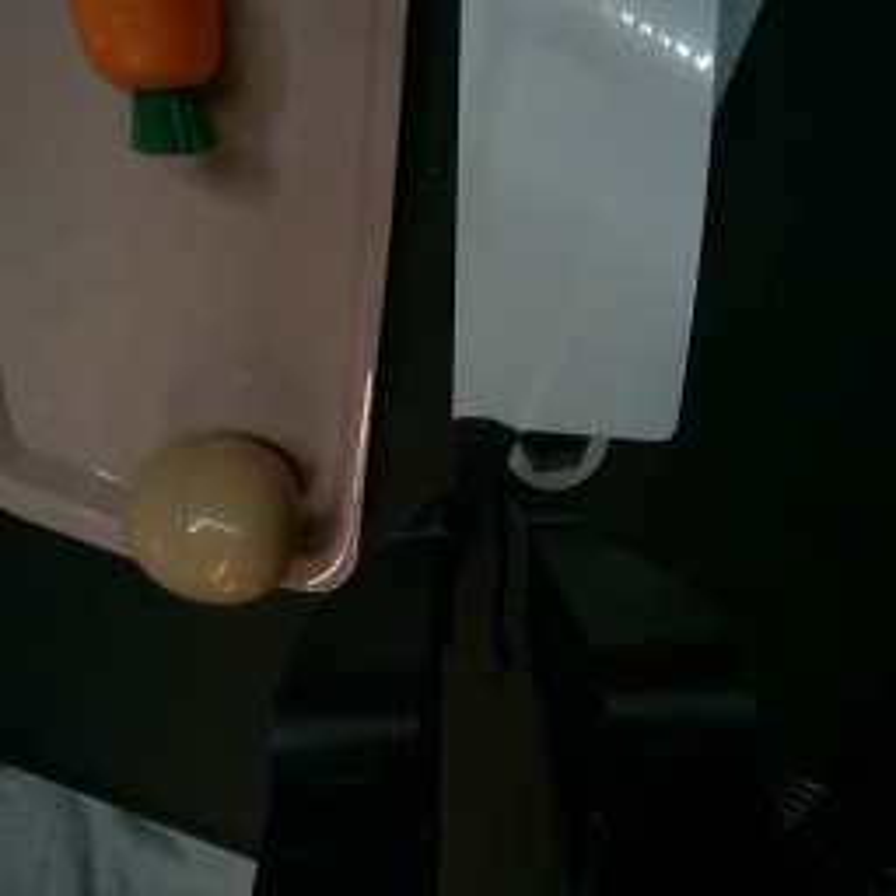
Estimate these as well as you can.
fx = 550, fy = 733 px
Prompt: the beige ball seen at [211, 519] broader than 8 centimetres
Answer yes or no.
Response: no

Prompt: Tell me the distance from the camera to the beige ball seen at [211, 519]. [centimeters]
Response: Somewhere near 16.3 centimetres.

Prompt: What's farther from the viewpoint: the pink cutting board seen at [246, 281] or the toy carrot seen at [148, 43]?
Response: The pink cutting board, by depth.

